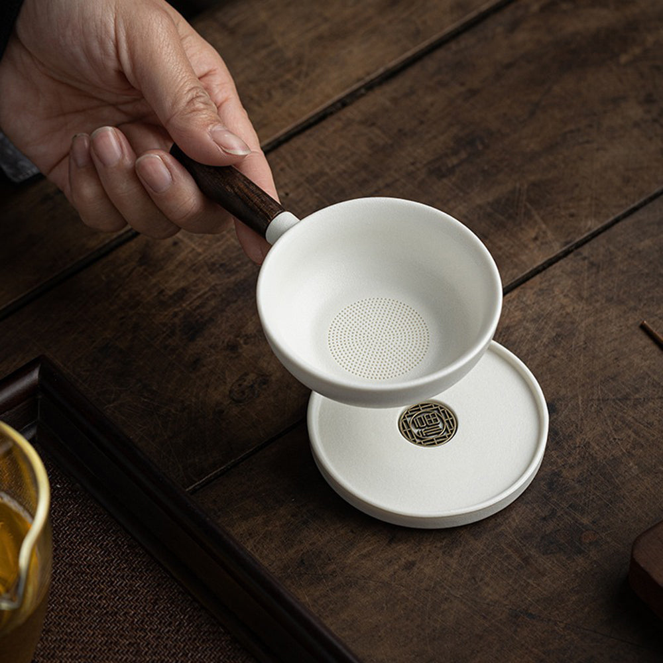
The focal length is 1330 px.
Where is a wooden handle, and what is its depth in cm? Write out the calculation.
Location: (233, 192)
Endpoints: (170, 148), (271, 219)
Span in pixels = sqrt((271 - 170)^2 + (219 - 148)^2) = 123 px
Physical span: about 4.3 cm
Depth = focal length * physical span / span in pixels = 1330 * 4.3 / 123 = 46.5 cm
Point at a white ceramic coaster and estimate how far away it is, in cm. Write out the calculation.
Location: (437, 447)
Endpoints: (322, 473), (547, 423)
Span in pixels = sqrt((547 - 322)^2 + (473 - 423)^2) = 230 px
Physical span: about 7.5 cm
Depth = focal length * physical span / span in pixels = 1330 * 7.5 / 230 = 43.4 cm
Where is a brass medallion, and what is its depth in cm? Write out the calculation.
Location: (428, 423)
Endpoints: (398, 424), (457, 423)
Span in pixels = sqrt((457 - 398)^2 + (424 - 423)^2) = 59 px
Physical span: about 1.9 cm
Depth = focal length * physical span / span in pixels = 1330 * 1.9 / 59 = 42.8 cm
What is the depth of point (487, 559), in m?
0.416
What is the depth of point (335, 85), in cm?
55.7
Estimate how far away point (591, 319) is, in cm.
46.8
